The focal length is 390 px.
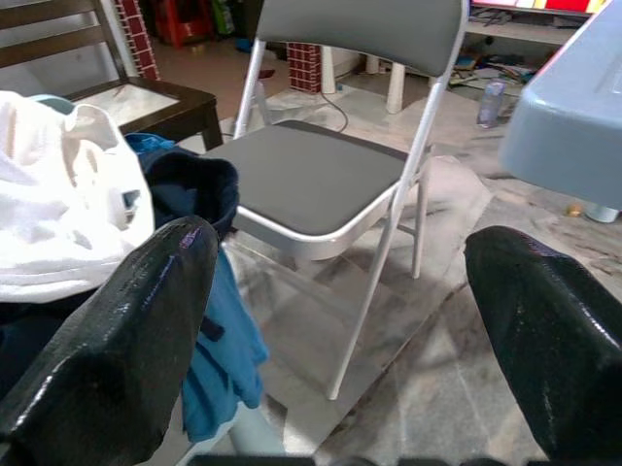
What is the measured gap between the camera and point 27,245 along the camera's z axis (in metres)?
0.230

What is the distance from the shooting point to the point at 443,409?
2.621ft

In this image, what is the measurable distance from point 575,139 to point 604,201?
40mm

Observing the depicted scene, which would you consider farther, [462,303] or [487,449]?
[462,303]

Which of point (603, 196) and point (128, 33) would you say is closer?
point (603, 196)

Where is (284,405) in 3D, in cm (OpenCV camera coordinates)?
(-5.1, 36.7, 82.1)

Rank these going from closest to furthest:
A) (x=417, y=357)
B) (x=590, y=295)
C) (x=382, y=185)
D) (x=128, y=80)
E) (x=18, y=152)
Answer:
(x=590, y=295) < (x=18, y=152) < (x=382, y=185) < (x=417, y=357) < (x=128, y=80)

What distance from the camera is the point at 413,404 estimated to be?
81.1 cm

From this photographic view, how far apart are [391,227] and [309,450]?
0.455 m

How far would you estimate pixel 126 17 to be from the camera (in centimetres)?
123.8

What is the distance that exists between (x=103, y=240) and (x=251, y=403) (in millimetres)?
238

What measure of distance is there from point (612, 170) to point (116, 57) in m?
1.321

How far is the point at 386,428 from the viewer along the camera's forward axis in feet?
2.553

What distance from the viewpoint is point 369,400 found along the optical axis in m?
0.820

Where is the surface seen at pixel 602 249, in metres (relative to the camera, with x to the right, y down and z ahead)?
(0.835, 0.060, 1.119)

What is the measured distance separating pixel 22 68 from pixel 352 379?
1.196 meters

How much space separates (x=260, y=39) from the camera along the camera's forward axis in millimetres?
853

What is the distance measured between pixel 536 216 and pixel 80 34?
4.789 ft

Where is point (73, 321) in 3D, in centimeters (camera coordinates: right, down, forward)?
(-3.7, 1.5, 6.2)

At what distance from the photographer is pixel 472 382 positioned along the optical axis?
839mm

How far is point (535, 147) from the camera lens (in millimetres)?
219

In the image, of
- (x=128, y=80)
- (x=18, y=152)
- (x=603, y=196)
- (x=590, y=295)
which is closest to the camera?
(x=590, y=295)
